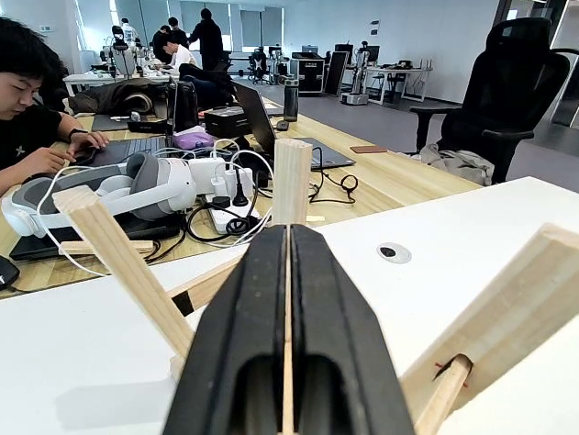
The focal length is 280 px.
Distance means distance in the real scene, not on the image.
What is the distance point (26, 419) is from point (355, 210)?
0.605 meters

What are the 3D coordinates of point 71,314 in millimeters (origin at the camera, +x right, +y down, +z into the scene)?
(-287, 128, 363)

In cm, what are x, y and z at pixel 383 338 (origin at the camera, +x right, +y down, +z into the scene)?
(2.0, 2.5, 5.8)

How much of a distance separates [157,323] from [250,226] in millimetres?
356

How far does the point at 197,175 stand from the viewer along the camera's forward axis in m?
0.601

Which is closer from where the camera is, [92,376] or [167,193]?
[92,376]

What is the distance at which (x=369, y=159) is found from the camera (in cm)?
99.2

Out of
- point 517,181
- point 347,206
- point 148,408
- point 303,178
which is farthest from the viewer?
point 517,181

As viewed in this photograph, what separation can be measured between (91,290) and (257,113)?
0.648m

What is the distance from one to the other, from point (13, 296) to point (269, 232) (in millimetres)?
491

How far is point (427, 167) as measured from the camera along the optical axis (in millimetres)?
922

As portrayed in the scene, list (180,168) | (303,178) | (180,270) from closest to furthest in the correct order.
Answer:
(303,178)
(180,270)
(180,168)

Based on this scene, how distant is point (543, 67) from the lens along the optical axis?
1.213 metres

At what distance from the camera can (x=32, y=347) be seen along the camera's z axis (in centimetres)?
31.9

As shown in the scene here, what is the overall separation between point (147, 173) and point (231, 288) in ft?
1.640

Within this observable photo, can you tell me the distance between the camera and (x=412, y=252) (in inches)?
19.89

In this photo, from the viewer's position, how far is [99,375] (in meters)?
0.295

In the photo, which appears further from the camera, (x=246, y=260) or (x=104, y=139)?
(x=104, y=139)

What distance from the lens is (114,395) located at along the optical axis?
27.9cm

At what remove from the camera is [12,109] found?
75.2 centimetres

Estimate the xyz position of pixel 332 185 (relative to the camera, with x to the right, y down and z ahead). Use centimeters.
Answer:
(11.9, -8.8, 76.8)

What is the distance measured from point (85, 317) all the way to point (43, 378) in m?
0.083

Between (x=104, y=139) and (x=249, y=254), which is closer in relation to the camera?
(x=249, y=254)
